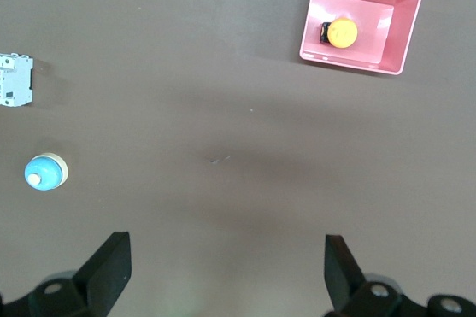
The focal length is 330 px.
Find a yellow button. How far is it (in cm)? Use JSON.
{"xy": [342, 29], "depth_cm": 43.1}
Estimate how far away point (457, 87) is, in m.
0.525
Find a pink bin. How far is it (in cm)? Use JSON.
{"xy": [384, 12], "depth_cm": 50.2}
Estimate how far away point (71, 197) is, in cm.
59.3
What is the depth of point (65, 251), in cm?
62.1
